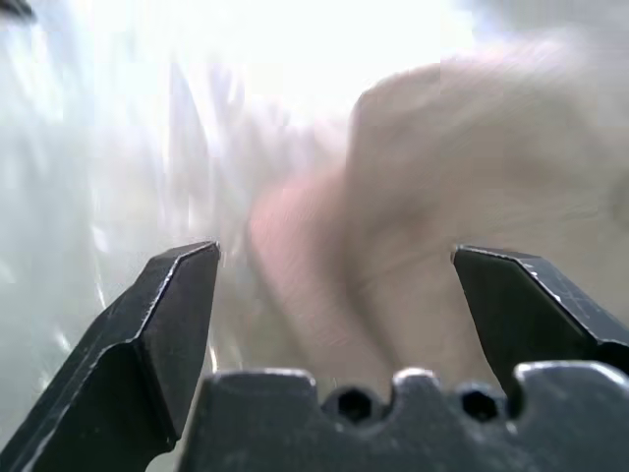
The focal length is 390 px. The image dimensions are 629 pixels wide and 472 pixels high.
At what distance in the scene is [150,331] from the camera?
0.062 m

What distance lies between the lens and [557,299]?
0.218ft

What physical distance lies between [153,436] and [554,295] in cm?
7.2

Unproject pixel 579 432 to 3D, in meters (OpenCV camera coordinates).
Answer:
(0.033, 0.025, 0.048)

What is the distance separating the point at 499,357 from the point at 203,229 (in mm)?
117

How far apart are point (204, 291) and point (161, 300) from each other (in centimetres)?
2.2

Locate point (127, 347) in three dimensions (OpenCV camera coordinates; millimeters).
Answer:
(-28, 17, 58)

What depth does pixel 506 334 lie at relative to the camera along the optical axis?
80 mm

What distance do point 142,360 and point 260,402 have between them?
0.021 m

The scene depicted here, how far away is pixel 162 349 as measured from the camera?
6.5cm

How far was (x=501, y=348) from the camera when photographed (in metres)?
0.082

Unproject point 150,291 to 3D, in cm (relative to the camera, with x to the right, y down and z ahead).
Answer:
(-2.8, 1.0, 6.8)

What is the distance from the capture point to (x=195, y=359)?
7.8 cm

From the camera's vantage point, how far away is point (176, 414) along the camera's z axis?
68 mm

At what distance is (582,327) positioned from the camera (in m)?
0.061

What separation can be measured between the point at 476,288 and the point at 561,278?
0.023m

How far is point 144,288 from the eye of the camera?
69 mm
